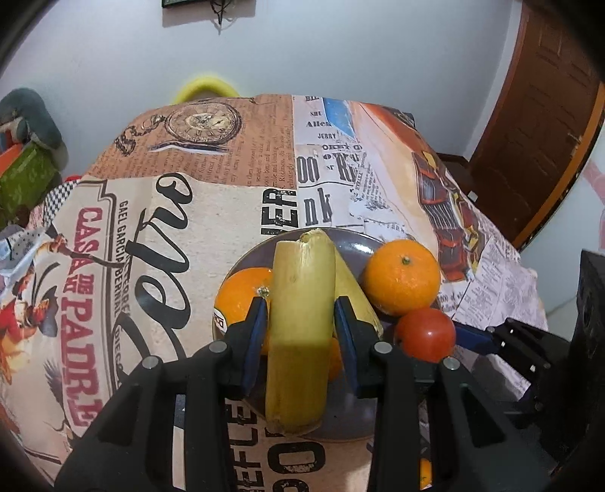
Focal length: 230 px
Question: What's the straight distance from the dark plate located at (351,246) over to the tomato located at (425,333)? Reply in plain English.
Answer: Measured in 3D, the distance from the dark plate located at (351,246) to the tomato located at (425,333) is 0.116 m.

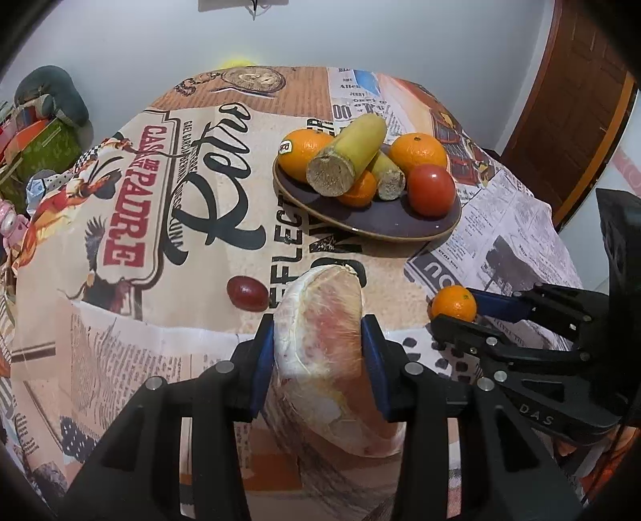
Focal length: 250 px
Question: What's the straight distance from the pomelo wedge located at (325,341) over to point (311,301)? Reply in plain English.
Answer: Measured in 3D, the distance from the pomelo wedge located at (325,341) to point (311,301) is 0.019 m.

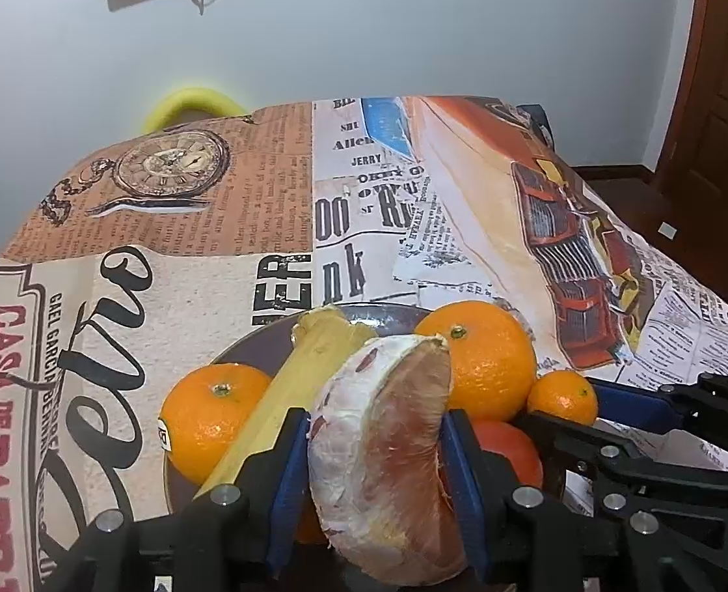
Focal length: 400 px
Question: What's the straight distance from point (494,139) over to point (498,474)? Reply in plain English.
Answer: Measured in 3D, the distance from point (494,139) to point (498,474) is 0.402 m.

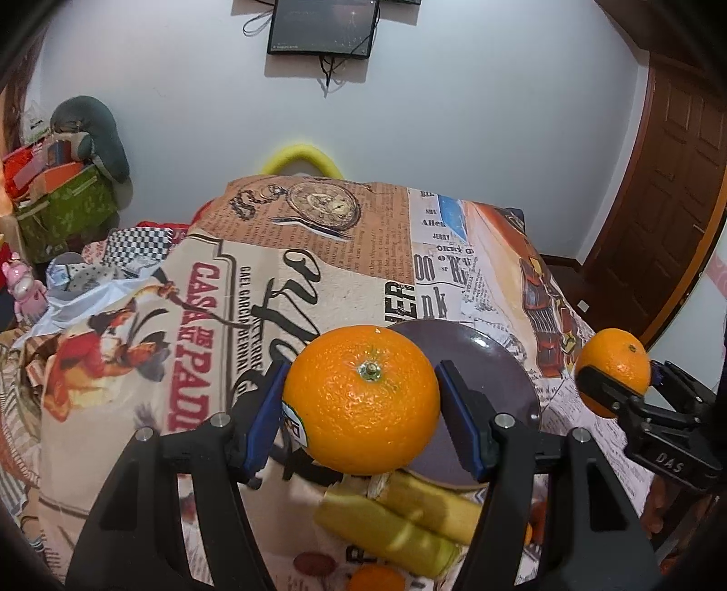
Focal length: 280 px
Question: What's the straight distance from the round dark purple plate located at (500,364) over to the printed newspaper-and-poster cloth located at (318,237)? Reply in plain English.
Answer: Measured in 3D, the distance from the round dark purple plate located at (500,364) to the printed newspaper-and-poster cloth located at (318,237) is 0.290 m.

